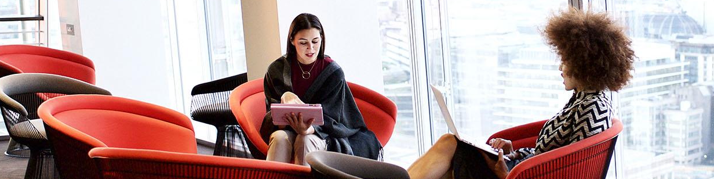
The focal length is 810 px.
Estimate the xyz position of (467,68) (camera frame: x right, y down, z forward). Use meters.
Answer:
(0.62, -0.11, 4.55)

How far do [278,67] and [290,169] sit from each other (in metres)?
1.57

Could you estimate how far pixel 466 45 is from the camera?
4523 millimetres

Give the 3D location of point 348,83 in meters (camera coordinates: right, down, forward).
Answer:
(-0.04, -0.03, 4.24)

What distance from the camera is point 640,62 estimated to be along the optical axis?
3608mm

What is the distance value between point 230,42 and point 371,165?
4.42 metres

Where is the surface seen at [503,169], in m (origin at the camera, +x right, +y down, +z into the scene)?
(0.53, 0.29, 2.94)

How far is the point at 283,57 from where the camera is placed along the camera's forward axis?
390cm

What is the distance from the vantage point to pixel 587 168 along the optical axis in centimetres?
272

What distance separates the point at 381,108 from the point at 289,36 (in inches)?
23.0

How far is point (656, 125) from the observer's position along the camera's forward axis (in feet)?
11.8

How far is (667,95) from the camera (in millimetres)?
3540

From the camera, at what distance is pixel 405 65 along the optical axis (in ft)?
16.4

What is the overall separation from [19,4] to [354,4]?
17.0ft

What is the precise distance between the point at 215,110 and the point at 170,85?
275 cm

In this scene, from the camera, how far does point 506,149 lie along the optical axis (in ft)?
10.4

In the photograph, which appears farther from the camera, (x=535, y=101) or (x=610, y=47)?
(x=535, y=101)

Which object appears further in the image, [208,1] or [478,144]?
[208,1]

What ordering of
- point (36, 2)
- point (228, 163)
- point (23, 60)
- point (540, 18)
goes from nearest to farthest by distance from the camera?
point (228, 163)
point (540, 18)
point (23, 60)
point (36, 2)

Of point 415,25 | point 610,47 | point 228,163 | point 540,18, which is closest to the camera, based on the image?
point 228,163

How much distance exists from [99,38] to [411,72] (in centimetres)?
359

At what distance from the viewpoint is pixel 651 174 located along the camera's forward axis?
3662mm

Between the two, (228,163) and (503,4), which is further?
(503,4)
